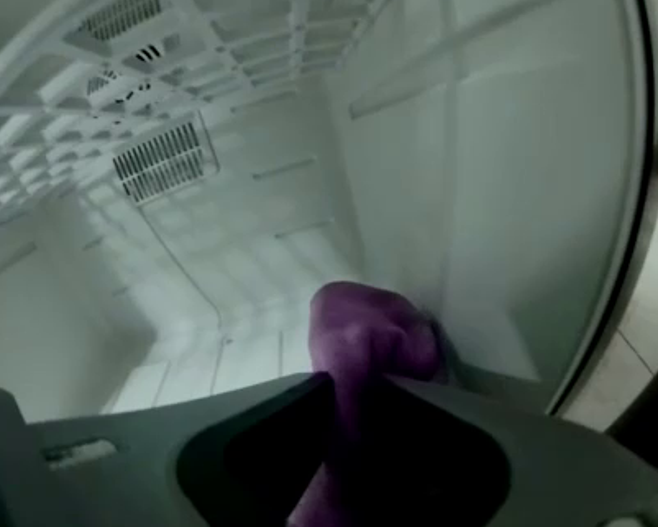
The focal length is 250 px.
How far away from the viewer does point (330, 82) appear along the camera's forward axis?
184 millimetres

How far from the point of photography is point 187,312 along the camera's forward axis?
278 mm

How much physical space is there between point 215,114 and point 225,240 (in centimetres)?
12.2

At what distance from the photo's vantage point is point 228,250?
25.2cm

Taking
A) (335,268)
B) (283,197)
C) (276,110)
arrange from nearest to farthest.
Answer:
(276,110) < (283,197) < (335,268)

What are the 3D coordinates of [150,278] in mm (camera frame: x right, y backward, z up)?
(-202, -251, -18)

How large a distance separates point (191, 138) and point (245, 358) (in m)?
0.223

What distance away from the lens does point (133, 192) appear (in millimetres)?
209

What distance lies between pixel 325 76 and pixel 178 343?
1.117ft

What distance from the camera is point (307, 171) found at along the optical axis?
0.227m

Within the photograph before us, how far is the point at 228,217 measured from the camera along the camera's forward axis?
0.778 feet

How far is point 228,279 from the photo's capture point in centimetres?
26.7

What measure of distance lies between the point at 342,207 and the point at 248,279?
129mm

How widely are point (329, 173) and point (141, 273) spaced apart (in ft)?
0.764

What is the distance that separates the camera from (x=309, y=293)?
28.9 centimetres

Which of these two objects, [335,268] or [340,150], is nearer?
[340,150]

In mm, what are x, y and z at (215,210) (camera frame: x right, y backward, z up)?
(-112, -232, 51)

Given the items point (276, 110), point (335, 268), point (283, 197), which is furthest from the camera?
point (335, 268)

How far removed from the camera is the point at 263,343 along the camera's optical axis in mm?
264

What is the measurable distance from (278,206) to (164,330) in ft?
0.715

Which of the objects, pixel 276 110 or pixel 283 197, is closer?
pixel 276 110

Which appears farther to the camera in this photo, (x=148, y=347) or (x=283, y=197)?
(x=148, y=347)

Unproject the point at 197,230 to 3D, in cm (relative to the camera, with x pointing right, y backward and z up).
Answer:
(-13.4, -23.8, 3.2)
